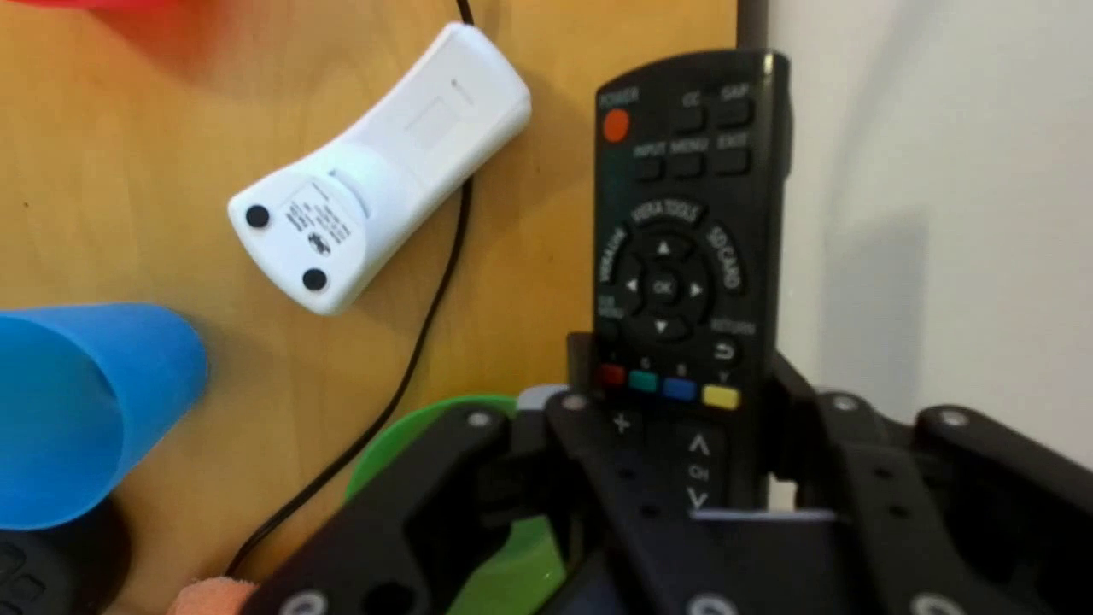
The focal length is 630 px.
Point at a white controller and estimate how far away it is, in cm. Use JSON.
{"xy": [324, 219], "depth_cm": 25.4}
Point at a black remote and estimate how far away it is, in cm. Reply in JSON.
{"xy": [692, 114], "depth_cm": 13.8}
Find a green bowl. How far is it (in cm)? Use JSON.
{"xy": [514, 582], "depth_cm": 29.3}
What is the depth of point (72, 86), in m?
0.270
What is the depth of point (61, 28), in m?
0.266
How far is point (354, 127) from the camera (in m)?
0.262
